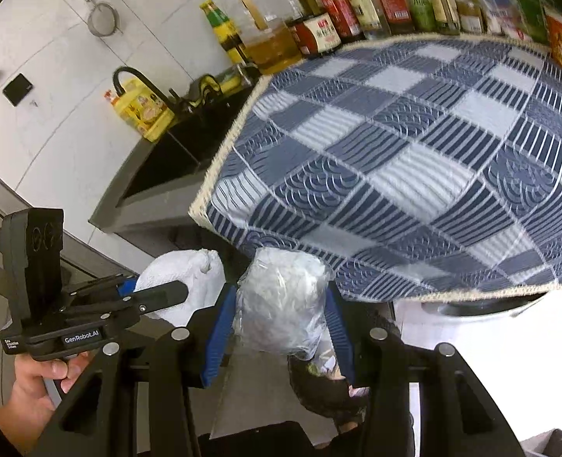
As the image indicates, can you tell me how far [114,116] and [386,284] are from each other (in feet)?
2.973

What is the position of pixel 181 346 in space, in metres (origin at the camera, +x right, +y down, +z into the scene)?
(-0.033, 0.039, 0.068)

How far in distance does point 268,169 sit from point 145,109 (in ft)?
2.124

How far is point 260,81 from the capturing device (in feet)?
1.602

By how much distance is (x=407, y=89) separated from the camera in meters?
0.250

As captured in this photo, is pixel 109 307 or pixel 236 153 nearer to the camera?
pixel 109 307

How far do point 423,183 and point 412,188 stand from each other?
0.011 metres

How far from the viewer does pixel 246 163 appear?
31.4 cm

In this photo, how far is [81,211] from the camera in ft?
1.738

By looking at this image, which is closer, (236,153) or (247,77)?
(236,153)

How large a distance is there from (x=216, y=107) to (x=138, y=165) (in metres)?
0.305

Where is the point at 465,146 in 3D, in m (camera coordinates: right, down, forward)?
(0.181, -0.081, 0.173)

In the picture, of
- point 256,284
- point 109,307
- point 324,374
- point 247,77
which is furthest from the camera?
point 247,77

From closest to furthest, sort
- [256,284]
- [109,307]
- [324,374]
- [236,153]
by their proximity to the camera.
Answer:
[256,284], [109,307], [236,153], [324,374]

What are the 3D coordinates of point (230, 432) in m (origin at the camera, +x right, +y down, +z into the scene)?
(-0.251, 1.029, 0.863)

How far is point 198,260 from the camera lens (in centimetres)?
17.7

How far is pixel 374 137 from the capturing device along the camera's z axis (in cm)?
23.4

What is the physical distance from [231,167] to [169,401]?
31.1 centimetres

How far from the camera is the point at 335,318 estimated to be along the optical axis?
94 millimetres

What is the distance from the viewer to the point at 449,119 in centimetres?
19.7

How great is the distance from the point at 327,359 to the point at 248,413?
0.771 metres

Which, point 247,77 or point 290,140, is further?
point 247,77

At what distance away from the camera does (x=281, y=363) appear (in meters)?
0.970
